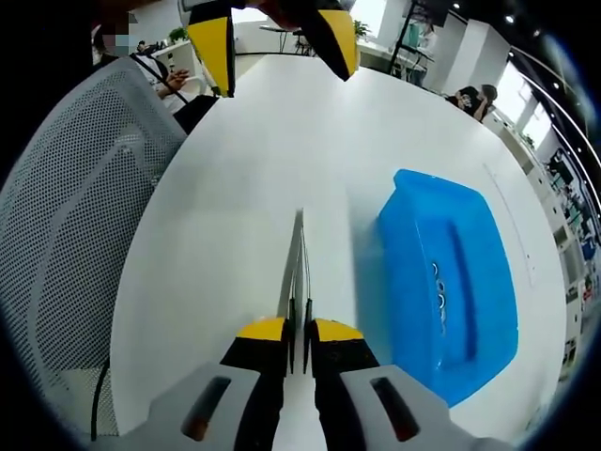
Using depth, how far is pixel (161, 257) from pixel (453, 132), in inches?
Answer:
Straight line: 22.6 inches.
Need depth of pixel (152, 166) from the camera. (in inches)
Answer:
Roughly 7.2 inches.
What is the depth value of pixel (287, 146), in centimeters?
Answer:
That's 21.0 centimeters.
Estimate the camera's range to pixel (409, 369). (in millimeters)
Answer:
89 millimeters.
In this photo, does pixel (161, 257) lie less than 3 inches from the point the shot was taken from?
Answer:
nope
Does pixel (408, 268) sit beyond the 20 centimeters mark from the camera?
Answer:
nope
